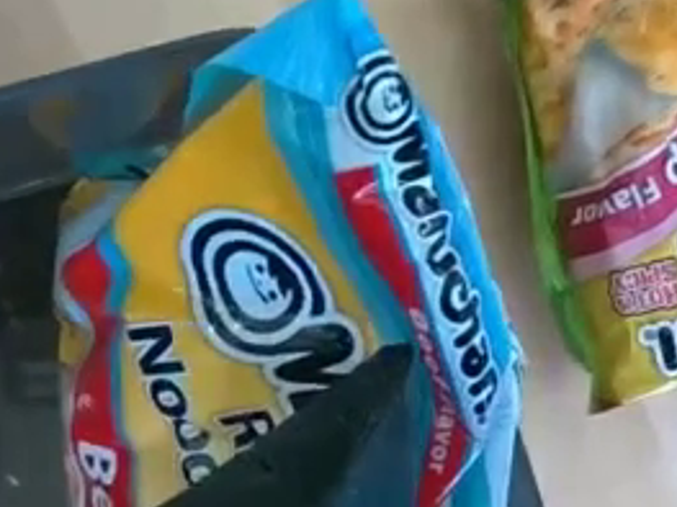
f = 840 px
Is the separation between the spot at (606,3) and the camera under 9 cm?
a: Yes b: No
b: No
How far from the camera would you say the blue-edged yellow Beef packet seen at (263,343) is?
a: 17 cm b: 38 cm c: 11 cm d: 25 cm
c: 11 cm
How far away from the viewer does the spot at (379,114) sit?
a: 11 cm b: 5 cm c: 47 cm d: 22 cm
a: 11 cm
